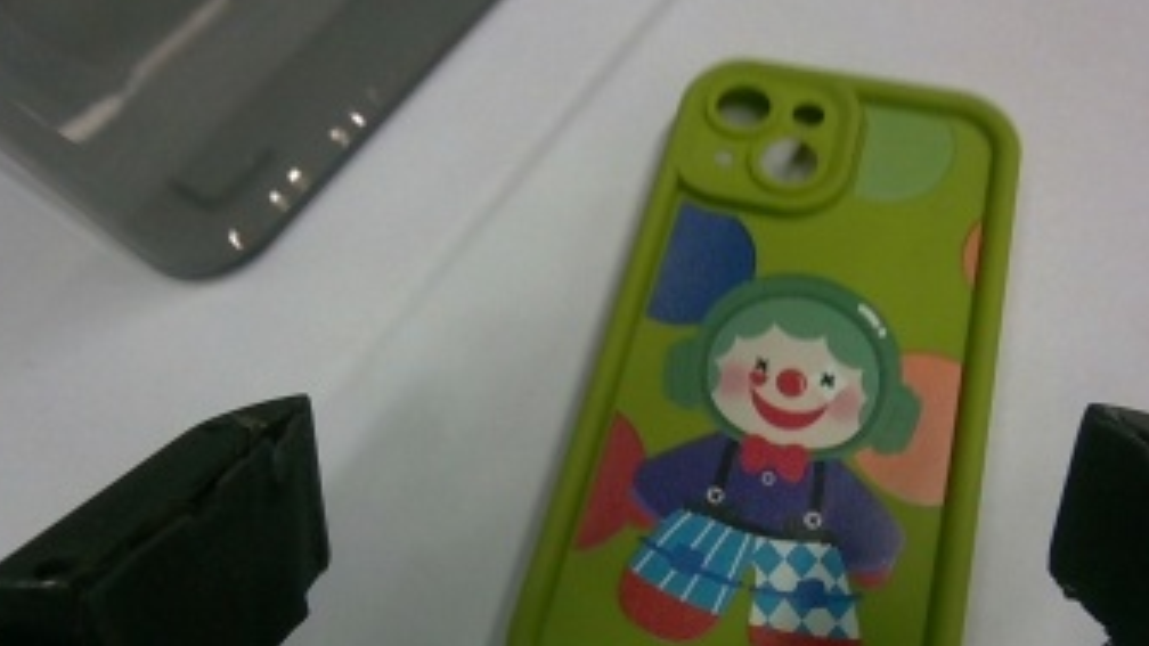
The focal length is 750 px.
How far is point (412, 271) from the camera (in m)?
0.17
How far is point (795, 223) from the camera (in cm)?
15.8
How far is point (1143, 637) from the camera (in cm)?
7.8
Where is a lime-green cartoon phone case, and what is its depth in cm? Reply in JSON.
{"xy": [736, 634], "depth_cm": 12.8}
